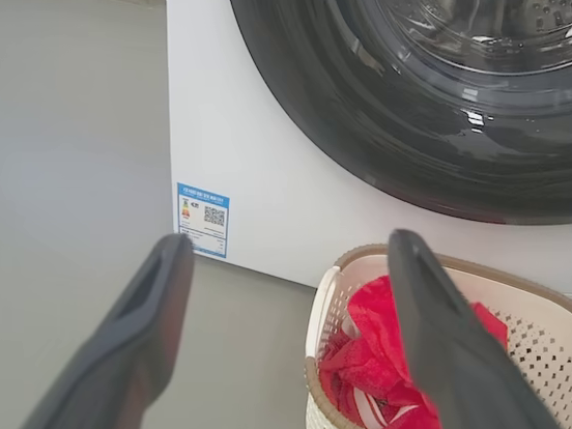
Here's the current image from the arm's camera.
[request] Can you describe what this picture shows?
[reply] Two dark gripper fingers are open in front of a white front-loading washing machine with a dark round door, next to a cream basket containing red fabric.
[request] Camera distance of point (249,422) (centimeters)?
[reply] Approximately 54.2 centimetres.
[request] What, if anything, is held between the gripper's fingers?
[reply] The gripper is not holding anything.
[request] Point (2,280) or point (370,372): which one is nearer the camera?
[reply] Point (370,372) is nearer.
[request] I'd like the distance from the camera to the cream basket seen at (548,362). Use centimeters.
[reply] Estimated at 59.6 centimetres.
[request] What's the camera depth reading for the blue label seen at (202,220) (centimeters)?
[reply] Approximately 62.6 centimetres.
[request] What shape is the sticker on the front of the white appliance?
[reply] The sticker is rectangular.
